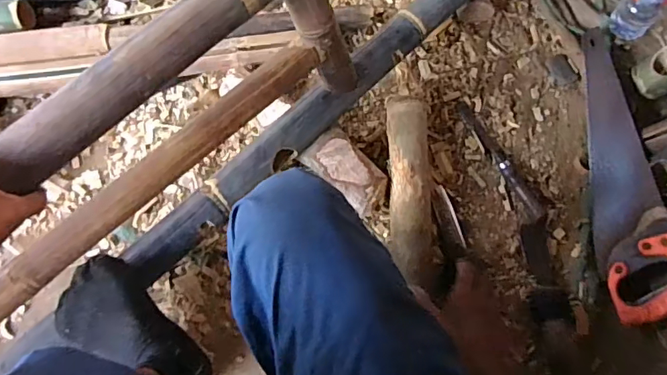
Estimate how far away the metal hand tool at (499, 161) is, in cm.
84.7
